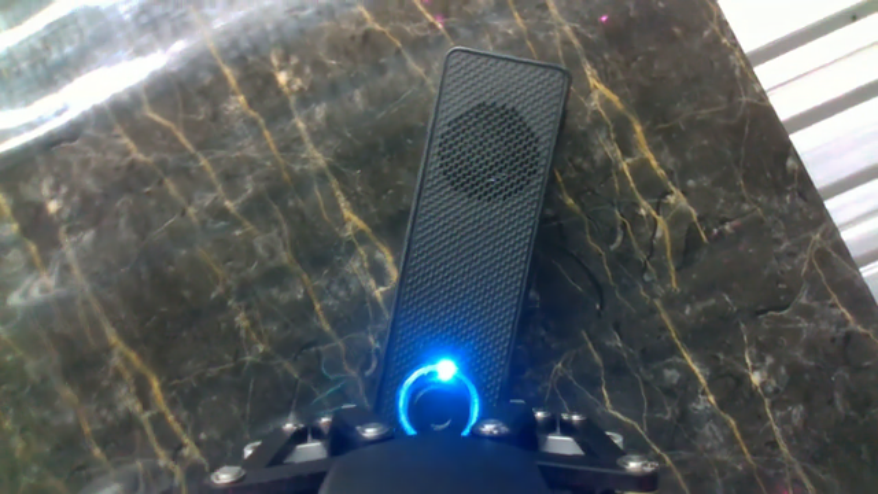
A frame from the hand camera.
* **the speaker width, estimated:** 5.5 centimetres
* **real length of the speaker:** 15.2 centimetres
